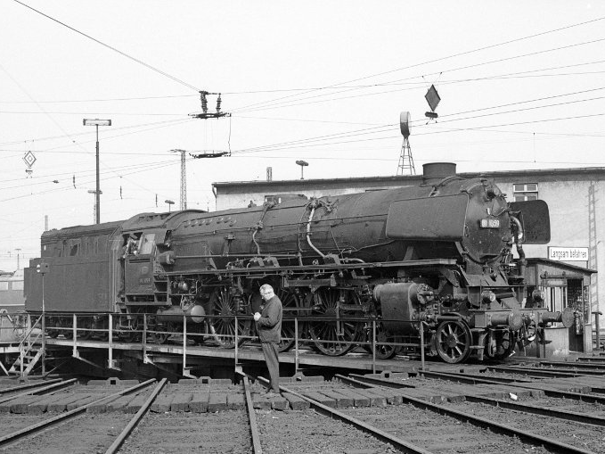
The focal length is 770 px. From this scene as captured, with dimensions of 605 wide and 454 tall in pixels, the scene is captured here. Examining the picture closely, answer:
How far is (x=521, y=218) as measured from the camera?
1674cm

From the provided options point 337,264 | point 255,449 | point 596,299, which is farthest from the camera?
point 596,299

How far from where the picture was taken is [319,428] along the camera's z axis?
8335 millimetres

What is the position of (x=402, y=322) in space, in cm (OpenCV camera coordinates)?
(193, 184, 1485)

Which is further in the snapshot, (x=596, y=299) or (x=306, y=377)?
(x=596, y=299)

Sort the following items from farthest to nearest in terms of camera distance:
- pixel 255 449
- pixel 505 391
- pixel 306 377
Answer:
pixel 306 377, pixel 505 391, pixel 255 449

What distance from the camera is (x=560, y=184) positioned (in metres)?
31.8

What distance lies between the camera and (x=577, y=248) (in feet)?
103

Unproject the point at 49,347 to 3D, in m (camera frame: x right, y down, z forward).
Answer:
(-8.22, 3.91, 25.12)

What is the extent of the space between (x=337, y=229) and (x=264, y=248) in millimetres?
2596

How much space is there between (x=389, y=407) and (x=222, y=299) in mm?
10939

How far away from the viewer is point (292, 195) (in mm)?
20566

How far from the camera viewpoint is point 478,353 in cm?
1419

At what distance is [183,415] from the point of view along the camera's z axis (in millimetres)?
9537

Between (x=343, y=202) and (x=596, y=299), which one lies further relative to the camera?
(x=596, y=299)

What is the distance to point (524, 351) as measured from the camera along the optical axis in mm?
16413

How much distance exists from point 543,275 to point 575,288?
172 cm

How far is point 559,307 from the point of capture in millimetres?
18774

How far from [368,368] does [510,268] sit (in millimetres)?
4084

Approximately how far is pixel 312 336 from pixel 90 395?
6.48m

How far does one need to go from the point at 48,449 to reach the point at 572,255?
27.3 metres

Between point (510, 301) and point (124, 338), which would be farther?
point (124, 338)

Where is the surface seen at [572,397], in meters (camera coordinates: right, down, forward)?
(3.44, 2.17, 9.79)
